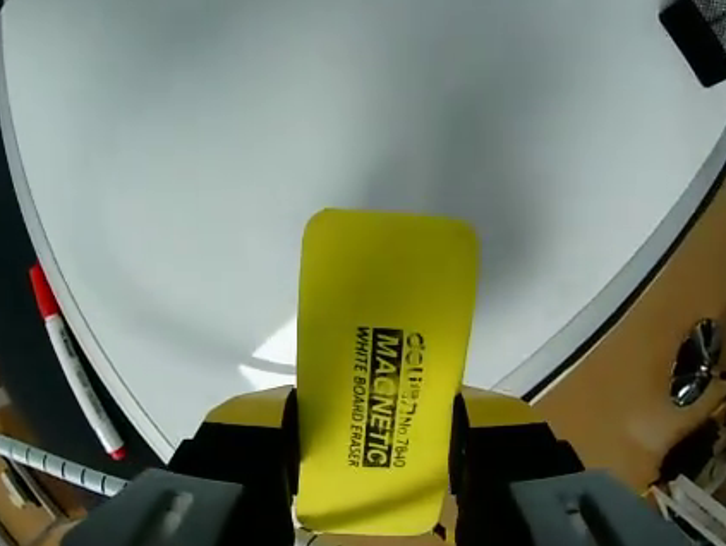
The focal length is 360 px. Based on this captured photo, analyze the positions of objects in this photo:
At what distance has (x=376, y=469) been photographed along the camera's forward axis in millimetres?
99

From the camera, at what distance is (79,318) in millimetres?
181

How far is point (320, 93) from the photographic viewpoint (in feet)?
0.548

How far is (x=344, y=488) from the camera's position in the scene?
99 mm

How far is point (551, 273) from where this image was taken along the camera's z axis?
0.175m

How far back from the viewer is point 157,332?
18.0 centimetres

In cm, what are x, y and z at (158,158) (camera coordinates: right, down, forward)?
(-11.4, -6.0, 17.1)

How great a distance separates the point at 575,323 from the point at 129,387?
0.878ft

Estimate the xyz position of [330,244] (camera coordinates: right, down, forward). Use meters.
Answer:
(-0.009, -0.007, 0.096)

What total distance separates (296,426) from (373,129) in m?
0.137

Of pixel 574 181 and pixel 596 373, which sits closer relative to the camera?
pixel 574 181

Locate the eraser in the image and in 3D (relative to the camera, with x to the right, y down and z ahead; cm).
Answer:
(383, 366), at (0.5, 2.6, 9.7)

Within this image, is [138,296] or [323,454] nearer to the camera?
[323,454]

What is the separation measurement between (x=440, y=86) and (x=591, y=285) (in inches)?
5.44

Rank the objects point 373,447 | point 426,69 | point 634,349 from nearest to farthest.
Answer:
point 373,447, point 426,69, point 634,349

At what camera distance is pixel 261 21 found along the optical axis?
6.40 inches

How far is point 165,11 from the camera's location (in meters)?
0.161

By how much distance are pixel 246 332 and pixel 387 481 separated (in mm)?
110
